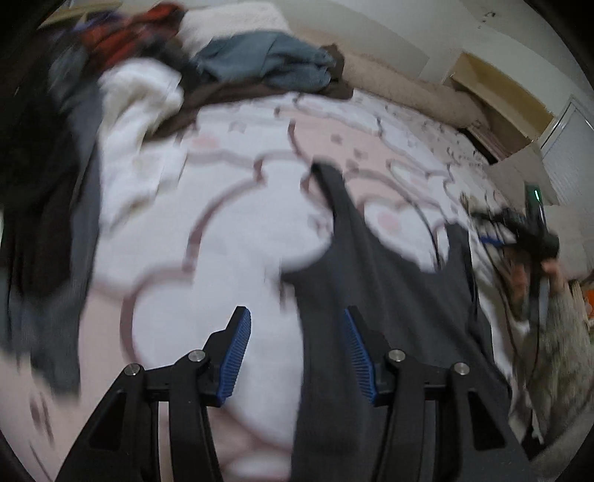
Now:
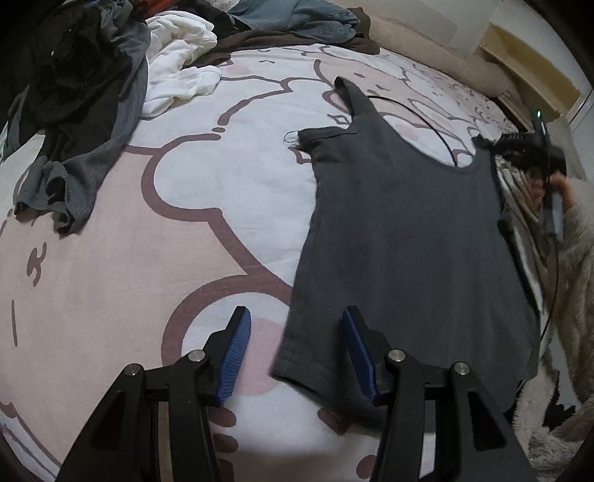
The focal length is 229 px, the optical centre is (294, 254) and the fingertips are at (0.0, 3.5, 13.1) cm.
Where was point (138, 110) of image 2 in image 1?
[95, 227]
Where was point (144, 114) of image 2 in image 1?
[102, 231]
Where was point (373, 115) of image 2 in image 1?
[355, 219]
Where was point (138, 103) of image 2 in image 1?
[94, 216]
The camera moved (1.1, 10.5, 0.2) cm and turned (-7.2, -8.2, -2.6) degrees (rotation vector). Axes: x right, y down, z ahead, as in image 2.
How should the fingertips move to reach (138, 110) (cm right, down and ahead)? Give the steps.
In image 1: (95, 227)
Lens distortion: too large to triangulate
Depth ≈ 16.9 cm
Right of the camera ≈ -17.2 cm
Down from the camera ≈ -15.8 cm
Offset = (right, down, depth) - fingertips = (-17.2, -15.8, 16.9) - (0.0, 3.5, 13.1) = (-17.2, -19.3, 3.8) cm
If I closed now, would that point be between the fingertips? no
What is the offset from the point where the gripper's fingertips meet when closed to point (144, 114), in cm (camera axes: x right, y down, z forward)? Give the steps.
In image 1: (102, 231)
Lens distortion: too large to triangulate
Depth ≈ 17.9 cm
Right of the camera ≈ -17.0 cm
Down from the camera ≈ -15.7 cm
Offset = (right, down, depth) - fingertips = (-17.0, -15.7, 17.9) - (0.0, 3.5, 13.1) = (-17.0, -19.2, 4.8) cm
If I closed now, would that point be between the fingertips? no
